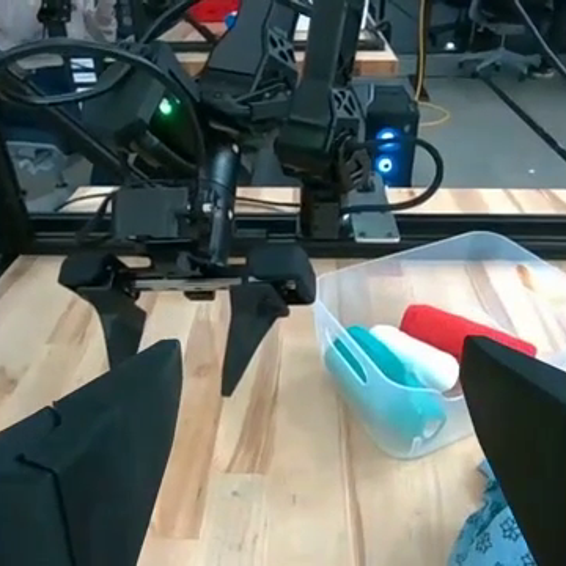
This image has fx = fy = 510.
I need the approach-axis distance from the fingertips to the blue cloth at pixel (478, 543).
110 millimeters.

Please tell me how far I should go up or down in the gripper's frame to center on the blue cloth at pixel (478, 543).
173 millimeters down.

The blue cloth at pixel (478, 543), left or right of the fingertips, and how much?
93 millimeters right.

